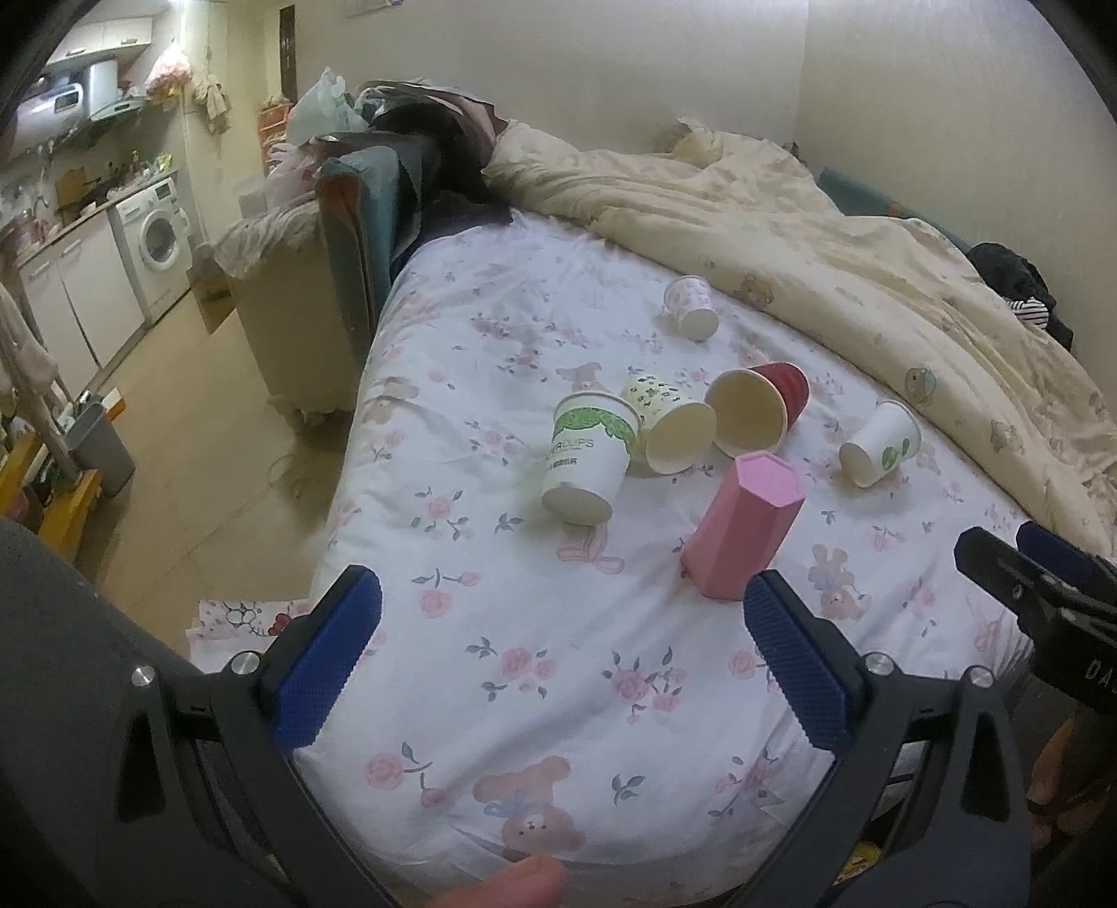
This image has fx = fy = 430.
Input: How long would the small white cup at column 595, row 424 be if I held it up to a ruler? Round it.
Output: 4 in
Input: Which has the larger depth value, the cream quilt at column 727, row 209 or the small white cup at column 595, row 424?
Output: the cream quilt
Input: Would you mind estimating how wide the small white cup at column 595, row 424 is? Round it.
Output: 2 in
